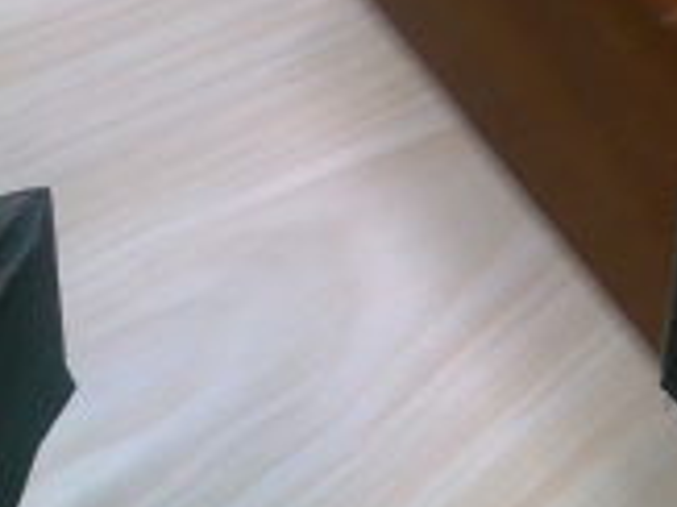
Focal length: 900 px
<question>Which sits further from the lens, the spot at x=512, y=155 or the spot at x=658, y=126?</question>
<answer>the spot at x=512, y=155</answer>
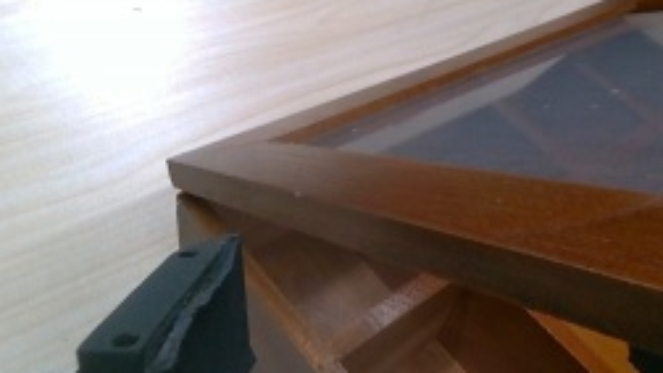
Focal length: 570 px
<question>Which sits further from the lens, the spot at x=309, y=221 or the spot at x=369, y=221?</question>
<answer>the spot at x=309, y=221</answer>
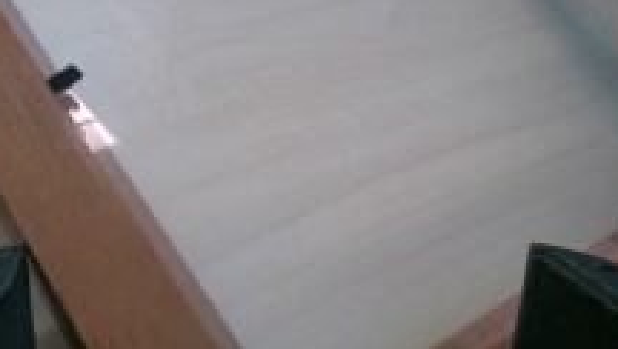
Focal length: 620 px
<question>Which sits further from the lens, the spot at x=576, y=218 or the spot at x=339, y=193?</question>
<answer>the spot at x=576, y=218</answer>
